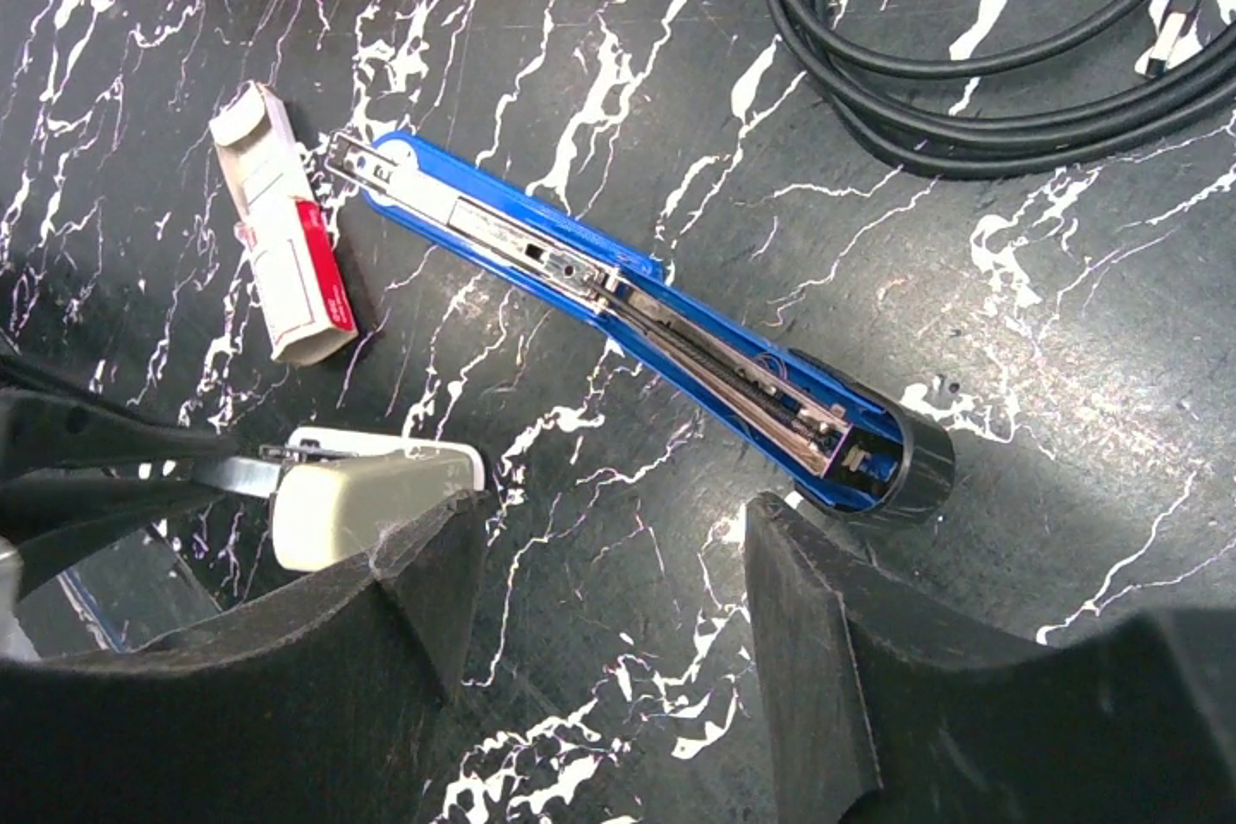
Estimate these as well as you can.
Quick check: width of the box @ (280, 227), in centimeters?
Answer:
The estimated width of the box @ (280, 227) is 3.9 centimeters.
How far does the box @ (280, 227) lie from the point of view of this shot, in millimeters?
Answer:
The distance between the lens and the box @ (280, 227) is 330 millimeters.
